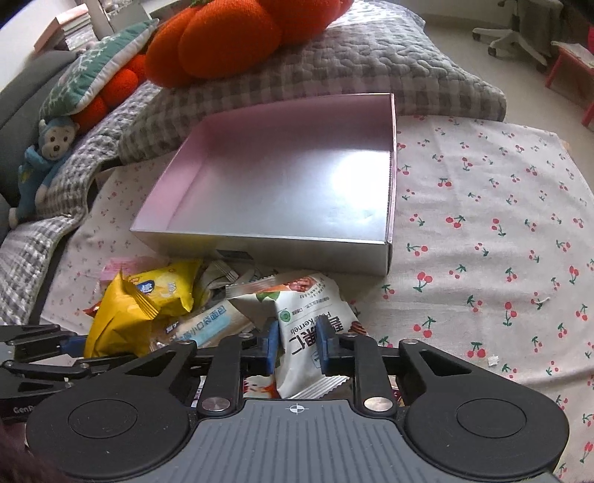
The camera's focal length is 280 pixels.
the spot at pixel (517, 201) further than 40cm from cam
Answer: Nope.
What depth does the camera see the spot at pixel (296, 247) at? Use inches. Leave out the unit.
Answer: 7.8
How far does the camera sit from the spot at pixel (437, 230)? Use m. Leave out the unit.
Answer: 0.214
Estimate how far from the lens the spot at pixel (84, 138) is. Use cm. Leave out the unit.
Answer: 51.3
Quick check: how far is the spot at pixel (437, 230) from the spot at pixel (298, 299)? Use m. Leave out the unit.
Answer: 0.143
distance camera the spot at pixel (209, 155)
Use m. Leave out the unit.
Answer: 0.357
